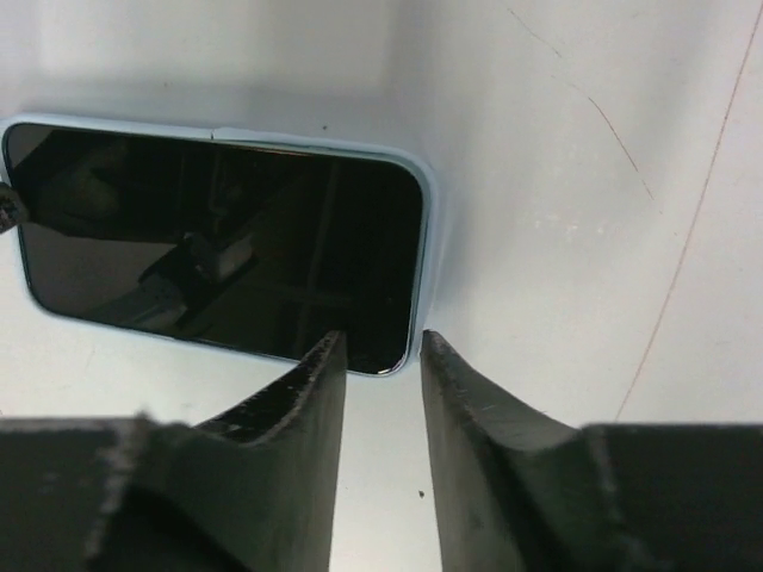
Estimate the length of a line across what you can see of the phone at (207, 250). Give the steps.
True size ≈ 7.7 cm
Edges: (195, 341), (224, 129)
Size in the image = √((224 − 195)² + (341 − 129)²) = 214 px
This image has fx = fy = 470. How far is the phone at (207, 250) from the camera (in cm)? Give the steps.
Depth = focal length × true size ÷ size in the image = 470 × 7.7 ÷ 214 = 16.9 cm
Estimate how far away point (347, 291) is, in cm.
15.4
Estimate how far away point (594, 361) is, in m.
0.158
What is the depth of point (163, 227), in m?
0.159
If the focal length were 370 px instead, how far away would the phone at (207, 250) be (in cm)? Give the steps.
Depth = focal length × true size ÷ size in the image = 370 × 7.7 ÷ 214 = 13.3 cm
